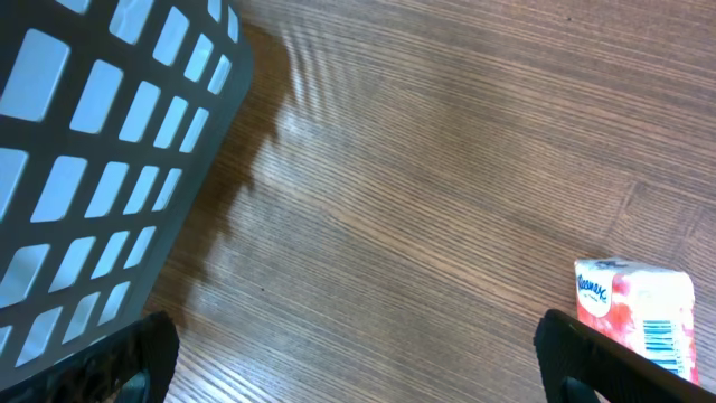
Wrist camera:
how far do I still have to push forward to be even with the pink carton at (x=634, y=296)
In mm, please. 57 mm
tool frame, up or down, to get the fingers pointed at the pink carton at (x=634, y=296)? Down
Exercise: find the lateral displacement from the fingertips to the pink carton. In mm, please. Right: 125 mm
